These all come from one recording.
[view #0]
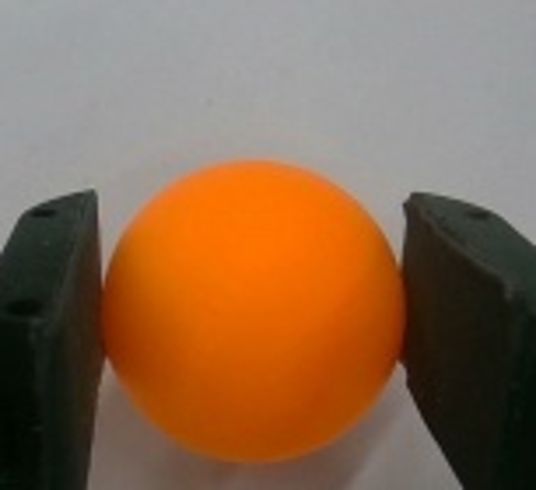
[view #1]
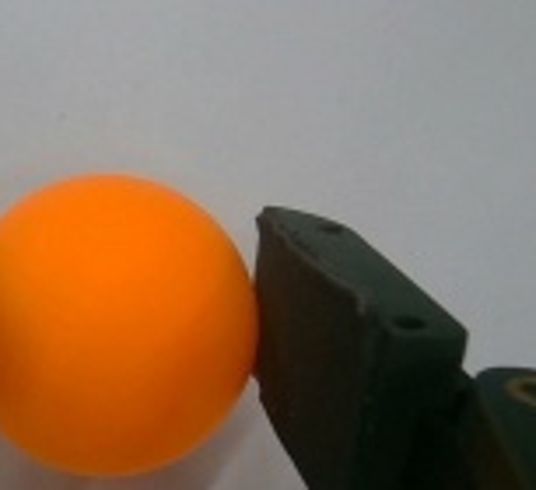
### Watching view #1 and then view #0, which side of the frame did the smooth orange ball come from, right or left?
left

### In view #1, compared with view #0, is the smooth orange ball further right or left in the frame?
left

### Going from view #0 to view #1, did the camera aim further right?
yes

